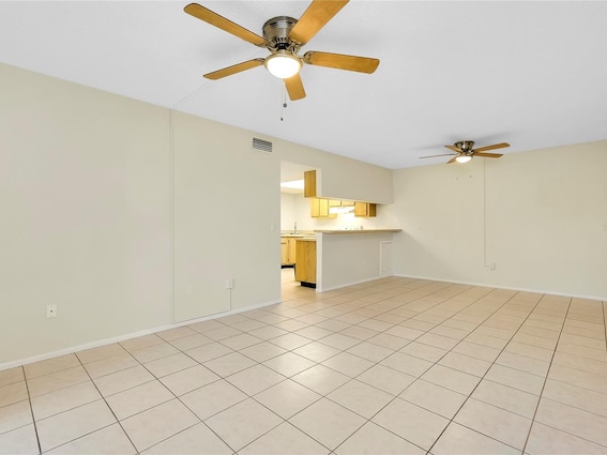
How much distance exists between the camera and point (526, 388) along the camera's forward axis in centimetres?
225

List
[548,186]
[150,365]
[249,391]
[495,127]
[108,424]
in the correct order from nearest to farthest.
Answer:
[108,424], [249,391], [150,365], [495,127], [548,186]

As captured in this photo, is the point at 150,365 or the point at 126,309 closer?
the point at 150,365

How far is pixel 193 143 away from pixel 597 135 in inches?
232

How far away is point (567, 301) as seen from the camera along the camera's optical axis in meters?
4.77

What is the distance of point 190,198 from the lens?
3.62m

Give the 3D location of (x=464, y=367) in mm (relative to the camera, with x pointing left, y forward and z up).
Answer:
(-1367, 2554, -1198)

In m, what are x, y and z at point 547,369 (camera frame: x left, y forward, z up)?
(-2.05, 2.53, -1.20)

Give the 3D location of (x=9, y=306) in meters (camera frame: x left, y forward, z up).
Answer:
(2.52, 2.49, -0.68)

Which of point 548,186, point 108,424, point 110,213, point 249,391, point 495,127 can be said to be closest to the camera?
point 108,424

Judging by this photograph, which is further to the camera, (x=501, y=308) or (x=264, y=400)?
(x=501, y=308)

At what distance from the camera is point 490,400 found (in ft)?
6.82

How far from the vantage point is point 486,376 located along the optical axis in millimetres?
2416

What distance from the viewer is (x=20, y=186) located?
2.55 m

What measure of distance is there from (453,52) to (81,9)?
264 centimetres

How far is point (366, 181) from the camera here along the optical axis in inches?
253

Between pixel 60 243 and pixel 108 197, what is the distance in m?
0.60

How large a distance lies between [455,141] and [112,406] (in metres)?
5.36

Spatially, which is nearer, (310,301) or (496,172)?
(310,301)

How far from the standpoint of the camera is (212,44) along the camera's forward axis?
2.22 metres

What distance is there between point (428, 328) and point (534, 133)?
3342 mm

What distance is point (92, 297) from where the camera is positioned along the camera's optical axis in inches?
115

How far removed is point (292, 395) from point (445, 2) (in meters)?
2.76
